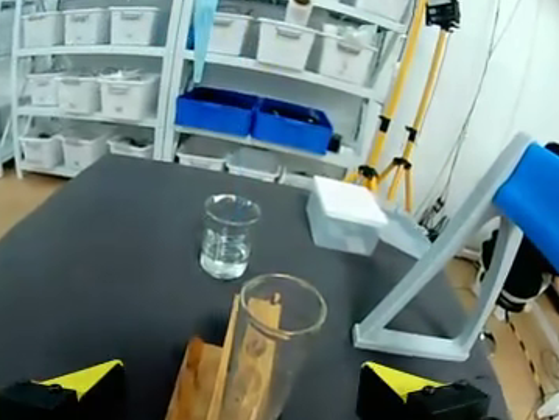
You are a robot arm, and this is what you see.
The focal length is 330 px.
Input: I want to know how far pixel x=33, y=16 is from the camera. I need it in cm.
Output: About 136.1cm from the camera.
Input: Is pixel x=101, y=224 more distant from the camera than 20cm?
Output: Yep.
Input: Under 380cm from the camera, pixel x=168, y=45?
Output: Yep.
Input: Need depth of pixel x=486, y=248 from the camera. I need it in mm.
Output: Maybe 1419mm.
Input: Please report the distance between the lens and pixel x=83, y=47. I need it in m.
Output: Roughly 1.522m from the viewpoint.
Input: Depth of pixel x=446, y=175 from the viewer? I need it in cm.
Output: Looks like 235.1cm.
